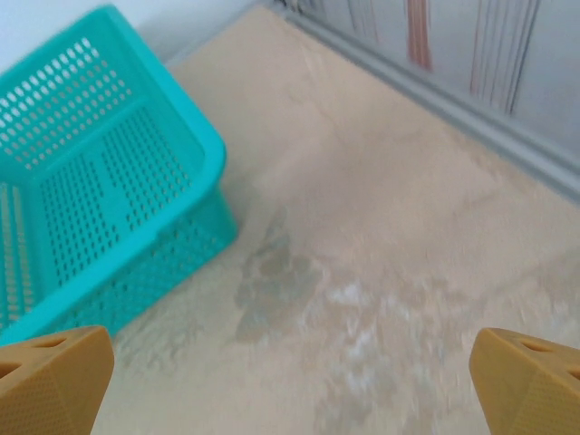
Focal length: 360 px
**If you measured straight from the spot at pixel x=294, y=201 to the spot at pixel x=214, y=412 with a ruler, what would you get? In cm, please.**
Approximately 17.2 centimetres.

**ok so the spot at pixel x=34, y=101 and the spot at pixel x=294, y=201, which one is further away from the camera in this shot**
The spot at pixel x=34, y=101.

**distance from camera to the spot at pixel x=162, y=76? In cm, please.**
Approximately 28.1 centimetres.

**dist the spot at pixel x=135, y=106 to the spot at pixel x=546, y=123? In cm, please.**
Approximately 45.2 centimetres.

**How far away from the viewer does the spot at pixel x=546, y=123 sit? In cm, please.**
Approximately 30.3 centimetres.

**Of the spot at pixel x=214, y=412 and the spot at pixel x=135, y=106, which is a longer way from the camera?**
The spot at pixel x=135, y=106.

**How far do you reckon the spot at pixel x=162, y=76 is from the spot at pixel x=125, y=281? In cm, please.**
Approximately 16.0 centimetres.

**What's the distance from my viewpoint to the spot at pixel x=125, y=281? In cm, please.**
Approximately 24.5 centimetres.

